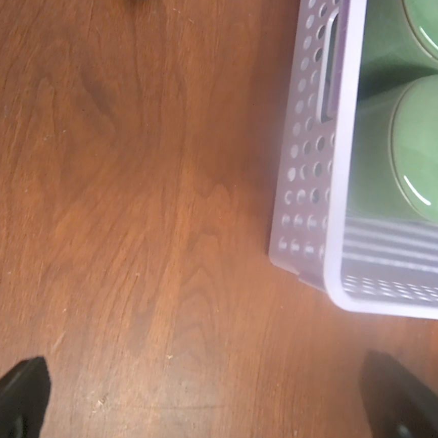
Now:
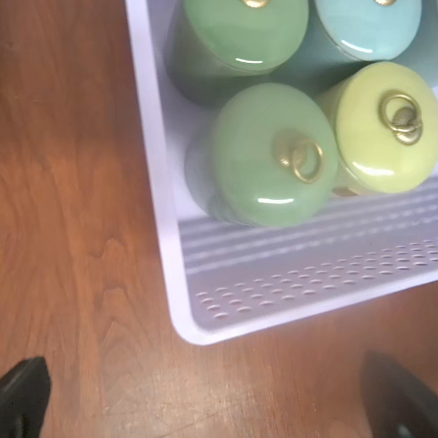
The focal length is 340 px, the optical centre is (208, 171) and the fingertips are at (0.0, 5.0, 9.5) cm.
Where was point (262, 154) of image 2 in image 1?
out of view
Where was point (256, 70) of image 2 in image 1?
out of view
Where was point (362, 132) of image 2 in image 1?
out of view
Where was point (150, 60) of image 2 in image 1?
[361, 16]
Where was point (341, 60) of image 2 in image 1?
out of view
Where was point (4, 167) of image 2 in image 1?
[143, 72]
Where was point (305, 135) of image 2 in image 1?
out of view
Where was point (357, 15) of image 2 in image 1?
out of view
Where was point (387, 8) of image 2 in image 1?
out of view
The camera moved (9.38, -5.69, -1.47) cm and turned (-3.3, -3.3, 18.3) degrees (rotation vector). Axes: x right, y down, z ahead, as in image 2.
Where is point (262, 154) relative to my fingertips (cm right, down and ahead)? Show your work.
Same point in image 1: out of view, so can't triangulate
Depth by eye ≈ 18.7 cm
Right of the camera = (x − centre x) × depth ÷ focal length = (262 − 208) × 18.7 ÷ 340 = 3.0 cm
Down from the camera = (y − centre y) × depth ÷ focal length = (154 − 171) × 18.7 ÷ 340 = -0.9 cm
From the fingertips = (right, down, depth) − fingertips = (3.0, -0.9, 18.7) − (0.0, 5.0, 9.5) = (3.0, -5.9, 9.2) cm
Between the fingers? no
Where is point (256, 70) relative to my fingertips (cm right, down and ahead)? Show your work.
Same point in image 1: out of view, so can't triangulate
Depth by eye ≈ 20.3 cm
Right of the camera ≈ 2.9 cm
Down from the camera ≈ -5.6 cm
From the fingertips = (right, down, depth) − fingertips = (2.9, -5.6, 20.3) − (0.0, 5.0, 9.5) = (2.9, -10.6, 10.8) cm
Between the fingers? no
